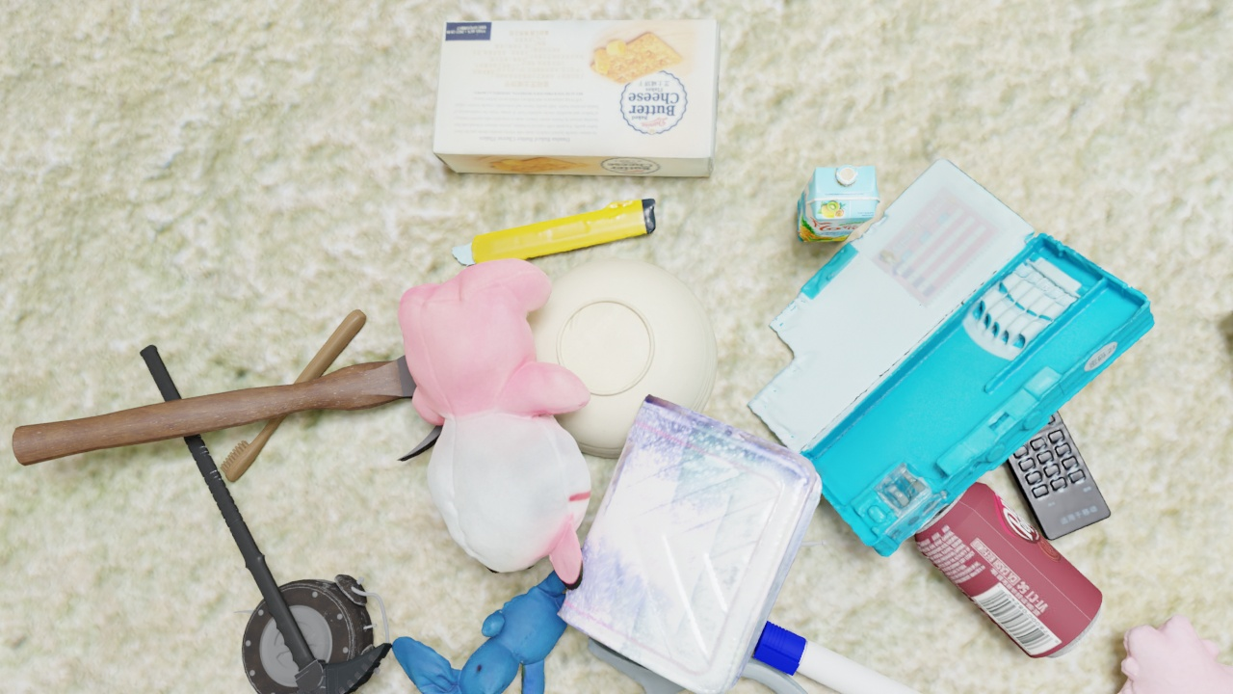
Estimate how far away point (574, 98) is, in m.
0.635
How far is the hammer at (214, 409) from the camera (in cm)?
65.1
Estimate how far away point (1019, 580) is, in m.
0.554
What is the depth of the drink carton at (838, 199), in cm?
59.4
